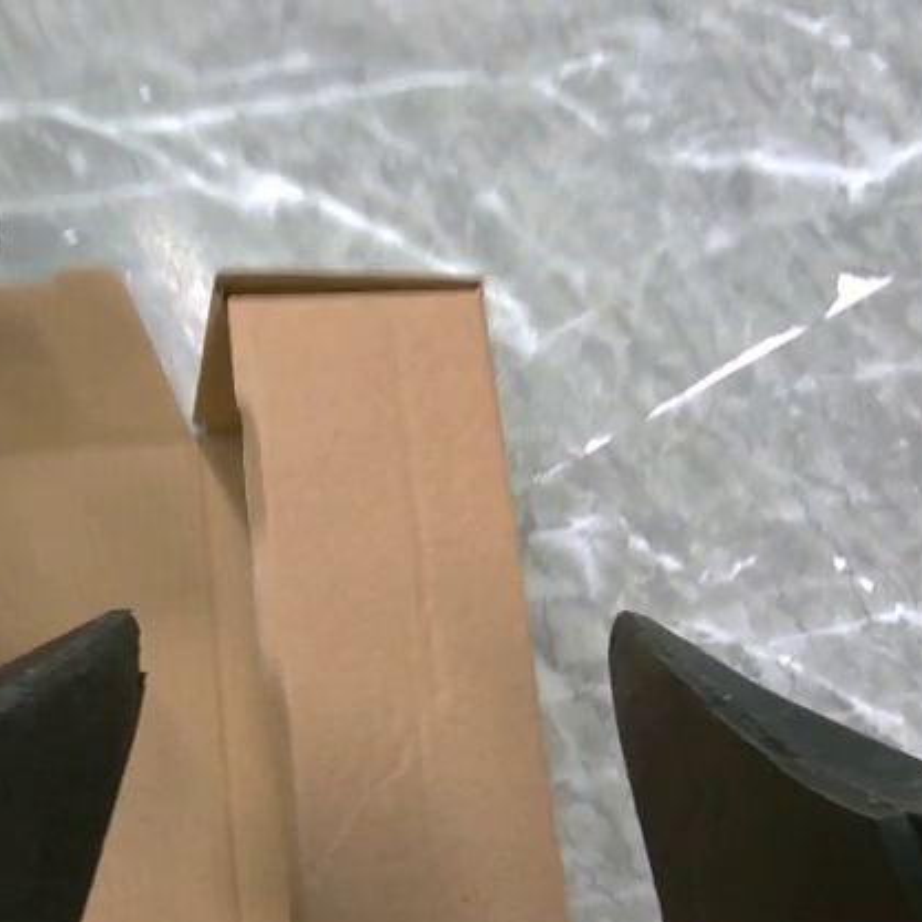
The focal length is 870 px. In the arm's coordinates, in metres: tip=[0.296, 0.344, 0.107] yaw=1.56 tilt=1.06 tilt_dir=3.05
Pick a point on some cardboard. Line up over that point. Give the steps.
Cardboard: at (330, 883)
Going straight down, the gripper lands at: (372, 634)
Error right in the picture ≈ -0.007 m
Error up in the picture ≈ -0.041 m
Picture right, in the arm's axes = (cos(yaw), sin(yaw)) = (cos(1.56), sin(1.56)) = (0.011, 1.000)
Picture up, in the arm's axes = (-sin(yaw), cos(yaw)) = (-1.000, 0.011)
Move = error right × picture right + error up × picture up = -0.007 × (0.011, 1.000) + (-0.041) × (-1.000, 0.011) = (0.041, -0.007) m
Goal = tip + move = (0.296, 0.344) + (0.041, -0.007) = (0.337, 0.337) m
Length of the move = √(0.041² + (-0.007)²) = 0.042 m
Lined up to begin with (within 0.02 m)? 0.042 ≥ 0.02, so no
